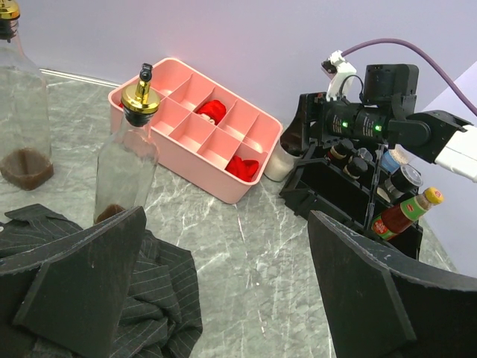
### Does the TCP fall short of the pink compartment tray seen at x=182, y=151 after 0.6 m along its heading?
No

